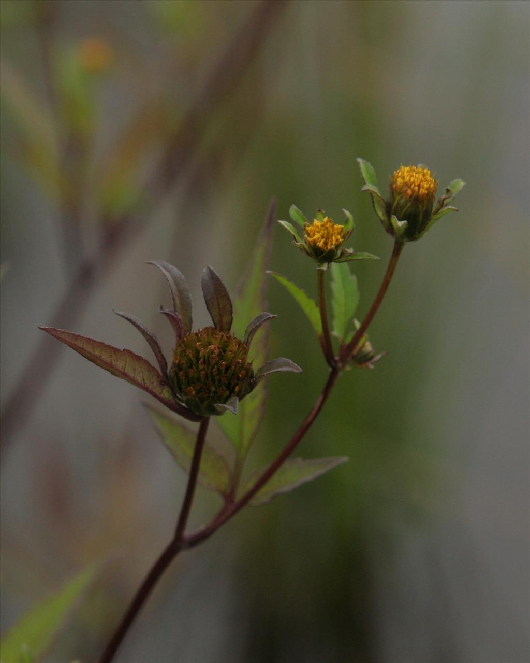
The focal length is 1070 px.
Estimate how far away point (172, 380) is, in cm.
16.8
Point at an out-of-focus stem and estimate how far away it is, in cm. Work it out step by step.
Pixel: (325, 319)
Edges: (319, 269), (329, 365)
Size in the image = √((329 − 319)² + (365 − 269)²) = 97 px
Real size ≈ 1.5 cm
Depth = focal length × real size ÷ size in the image = 1070 × 1.5 ÷ 97 = 16.5 cm
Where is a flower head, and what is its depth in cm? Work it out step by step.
Pixel: (211, 349)
Edges: (166, 263), (234, 413)
Size in the image = √((234 − 166)² + (413 − 263)²) = 165 px
Real size ≈ 2.5 cm
Depth = focal length × real size ÷ size in the image = 1070 × 2.5 ÷ 165 = 16.2 cm
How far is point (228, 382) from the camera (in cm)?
16.7
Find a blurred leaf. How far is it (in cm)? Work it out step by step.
Pixel: (259, 351)
Edges: (240, 460), (273, 199)
Size in the image = √((273 − 240)² + (460 − 199)²) = 263 px
Real size ≈ 4.4 cm
Depth = focal length × real size ÷ size in the image = 1070 × 4.4 ÷ 263 = 17.9 cm
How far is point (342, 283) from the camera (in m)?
0.179
